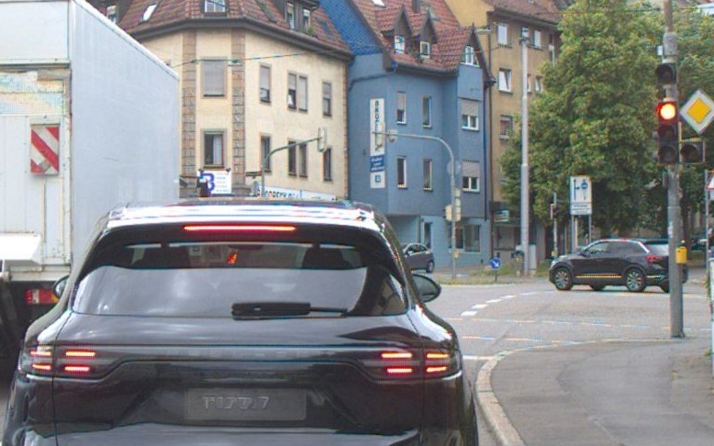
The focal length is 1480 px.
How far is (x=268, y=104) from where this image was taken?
71403 millimetres

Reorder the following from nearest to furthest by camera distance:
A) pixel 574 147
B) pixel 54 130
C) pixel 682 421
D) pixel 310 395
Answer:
1. pixel 310 395
2. pixel 682 421
3. pixel 54 130
4. pixel 574 147

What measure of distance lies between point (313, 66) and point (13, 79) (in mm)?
63323

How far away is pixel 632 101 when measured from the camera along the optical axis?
218ft

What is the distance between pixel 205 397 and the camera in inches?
219

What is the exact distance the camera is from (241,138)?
226 feet

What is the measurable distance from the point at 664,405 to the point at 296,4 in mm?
63718

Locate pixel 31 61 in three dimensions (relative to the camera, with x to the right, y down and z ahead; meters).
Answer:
(-2.90, -1.37, 13.02)

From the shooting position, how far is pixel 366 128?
259ft

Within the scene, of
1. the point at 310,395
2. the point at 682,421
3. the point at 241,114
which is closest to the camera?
the point at 310,395

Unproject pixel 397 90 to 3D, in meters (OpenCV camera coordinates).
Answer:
(2.11, -6.69, 79.29)

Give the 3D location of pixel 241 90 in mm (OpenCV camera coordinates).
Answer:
(-5391, -5913, 69107)

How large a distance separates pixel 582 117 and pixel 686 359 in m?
50.4

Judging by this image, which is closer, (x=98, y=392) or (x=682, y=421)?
(x=98, y=392)

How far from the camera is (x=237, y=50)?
69.1 metres

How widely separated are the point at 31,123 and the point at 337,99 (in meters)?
65.7

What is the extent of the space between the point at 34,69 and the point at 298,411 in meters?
8.16

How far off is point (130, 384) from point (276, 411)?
58 centimetres

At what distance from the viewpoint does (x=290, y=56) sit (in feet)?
242

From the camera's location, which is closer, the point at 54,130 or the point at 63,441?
the point at 63,441

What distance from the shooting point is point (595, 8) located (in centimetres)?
6735

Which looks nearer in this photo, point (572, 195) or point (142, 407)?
point (142, 407)

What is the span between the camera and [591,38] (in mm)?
65798
